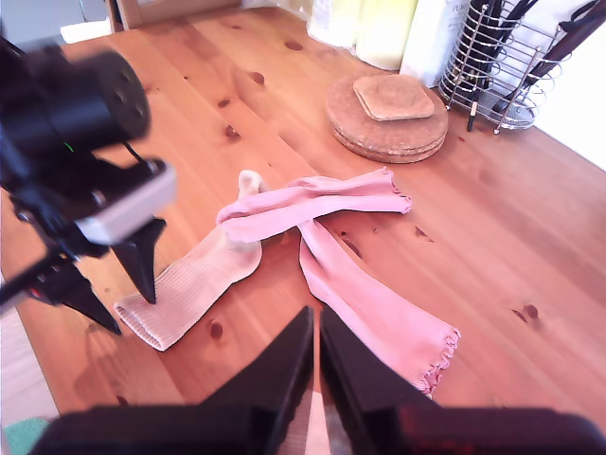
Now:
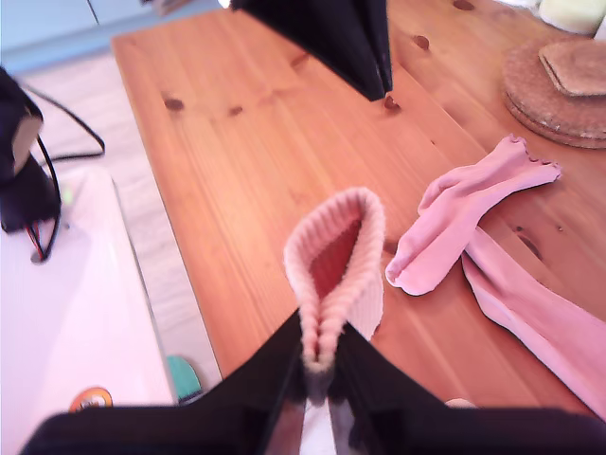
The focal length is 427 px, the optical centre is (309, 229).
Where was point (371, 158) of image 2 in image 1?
[214, 182]
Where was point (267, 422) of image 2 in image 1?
on the gripper
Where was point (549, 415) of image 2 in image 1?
on the gripper
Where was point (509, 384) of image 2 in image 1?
hidden
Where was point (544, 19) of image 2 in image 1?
[361, 58]
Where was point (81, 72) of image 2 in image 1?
out of view
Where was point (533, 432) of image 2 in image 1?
on the gripper
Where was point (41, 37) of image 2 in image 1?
out of view
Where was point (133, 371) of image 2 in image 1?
out of view
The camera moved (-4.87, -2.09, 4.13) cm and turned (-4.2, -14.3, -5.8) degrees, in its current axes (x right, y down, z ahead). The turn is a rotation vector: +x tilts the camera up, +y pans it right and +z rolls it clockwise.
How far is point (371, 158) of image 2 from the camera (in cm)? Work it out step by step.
Match in image 1: (214, 182)
Lens distortion: small
With the camera's turn undone = (214, 182) rotated by (4.2, 14.3, 5.8) degrees = (328, 147)
Shift in x = 328 - 371 = -43 px
Pixels from centre = 328 - 309 = 19 px
Depth = (focal length * move right - pixels from centre * move ahead) / shift = (427 * (-4.87) - 19 * 4.13) / (-43) = (-2079.49 - 78.47) / (-43) = -2157.96 / (-43) = 50.2 cm
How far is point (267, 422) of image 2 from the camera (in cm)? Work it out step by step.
Match in image 1: it moves with the camera, so can't triangulate
Depth ≈ 7.1 cm
